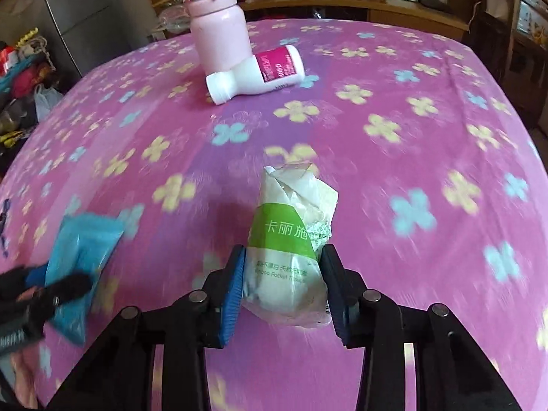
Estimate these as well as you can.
Does the pink bottle at 219,28 lie closer to the camera than the green-and-white tissue pack, or farther from it? Farther
Toward the green-and-white tissue pack, does the white bottle at 277,68 need to move up or down in the image? Down
Does the green-and-white tissue pack stay within the width that fits between gripper fingers opened to 6 centimeters? (yes/no) Yes
The green-and-white tissue pack is fixed in place. Closer to the camera or farther from it: which way does the white bottle at 277,68 have to go to reach it? Closer
To get to the pink bottle at 219,28, does the green-and-white tissue pack need to travel up or down in the frame? Up
